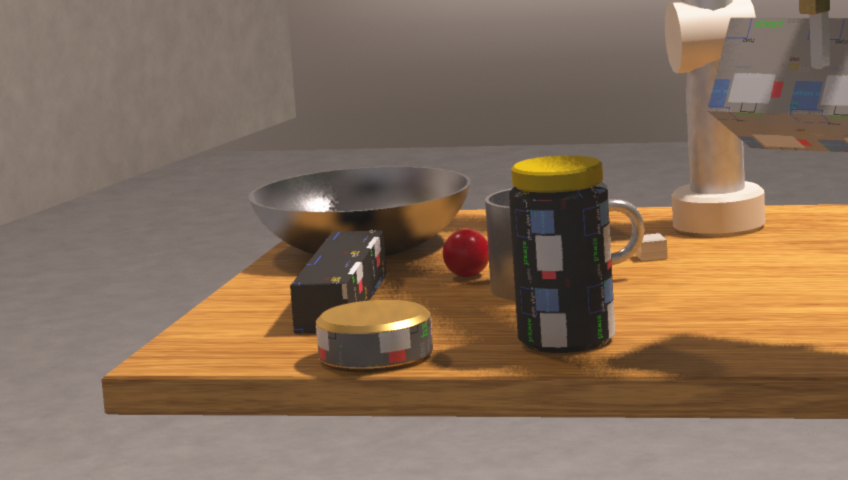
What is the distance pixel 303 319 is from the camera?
2014mm

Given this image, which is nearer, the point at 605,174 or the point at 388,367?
the point at 388,367

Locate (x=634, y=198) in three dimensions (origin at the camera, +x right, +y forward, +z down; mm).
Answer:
(488, 6038, -96)

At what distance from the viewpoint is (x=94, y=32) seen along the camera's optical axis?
257.75 inches

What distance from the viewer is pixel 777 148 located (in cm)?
189.6

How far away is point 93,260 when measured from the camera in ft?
18.948

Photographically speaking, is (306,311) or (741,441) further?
(741,441)

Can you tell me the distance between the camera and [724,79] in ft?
6.102

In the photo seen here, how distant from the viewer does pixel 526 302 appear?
190.7cm

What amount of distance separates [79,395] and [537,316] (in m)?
2.869

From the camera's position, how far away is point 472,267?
2147 mm

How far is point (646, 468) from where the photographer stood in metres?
4.033

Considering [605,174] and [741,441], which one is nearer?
[741,441]

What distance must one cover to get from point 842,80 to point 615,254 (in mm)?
355

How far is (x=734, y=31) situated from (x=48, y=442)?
8.895 feet

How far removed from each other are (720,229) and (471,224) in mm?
246

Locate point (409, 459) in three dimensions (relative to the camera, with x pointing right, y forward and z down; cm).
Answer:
(-2.3, 416.2, 35.1)
